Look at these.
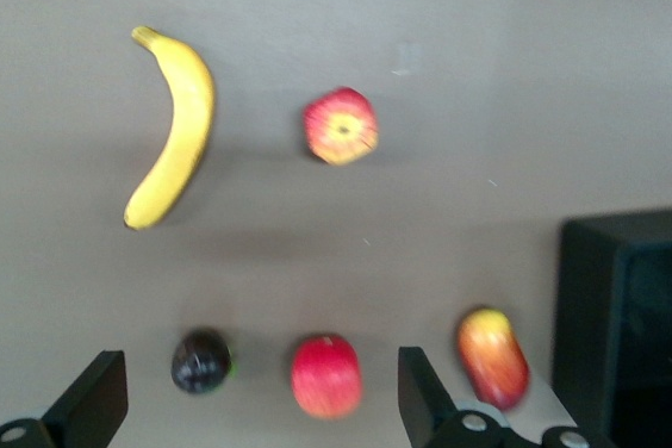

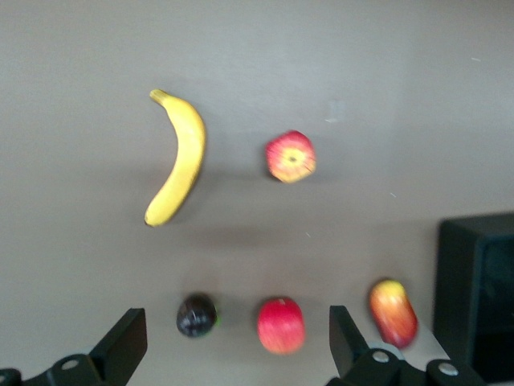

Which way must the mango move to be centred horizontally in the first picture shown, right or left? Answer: left
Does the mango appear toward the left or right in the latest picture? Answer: right
